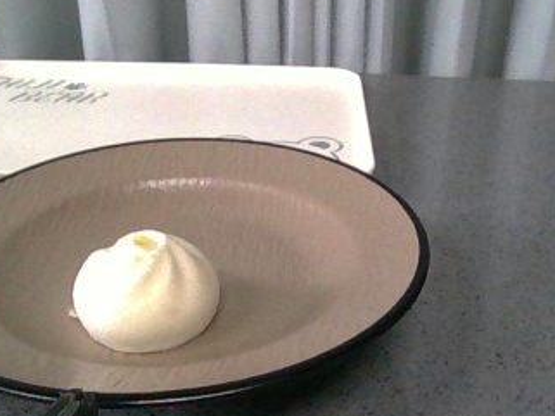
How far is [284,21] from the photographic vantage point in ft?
2.364

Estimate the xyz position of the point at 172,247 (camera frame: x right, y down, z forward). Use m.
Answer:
(-0.042, 0.016, 0.277)

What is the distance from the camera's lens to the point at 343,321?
0.256 metres

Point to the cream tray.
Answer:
(191, 100)

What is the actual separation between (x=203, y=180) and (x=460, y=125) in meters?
0.296

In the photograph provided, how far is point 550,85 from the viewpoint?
2.320 ft

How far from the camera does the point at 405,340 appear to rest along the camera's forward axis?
12.51 inches

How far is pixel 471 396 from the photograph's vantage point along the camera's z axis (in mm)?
282

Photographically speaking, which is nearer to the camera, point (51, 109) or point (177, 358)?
point (177, 358)

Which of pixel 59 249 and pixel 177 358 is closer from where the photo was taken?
pixel 177 358

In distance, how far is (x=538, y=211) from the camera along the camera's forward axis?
44.3 cm

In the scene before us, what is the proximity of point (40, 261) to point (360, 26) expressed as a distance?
474 millimetres

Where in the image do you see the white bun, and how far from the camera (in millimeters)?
(146, 292), 261 millimeters

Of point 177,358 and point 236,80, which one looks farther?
point 236,80

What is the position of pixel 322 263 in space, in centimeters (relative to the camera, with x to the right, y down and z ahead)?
(2.1, 2.7, 32.5)

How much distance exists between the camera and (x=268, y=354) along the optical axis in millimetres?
241

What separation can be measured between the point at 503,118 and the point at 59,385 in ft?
1.644

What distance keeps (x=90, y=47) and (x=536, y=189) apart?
18.66 inches

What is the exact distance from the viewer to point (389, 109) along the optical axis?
63.6 centimetres
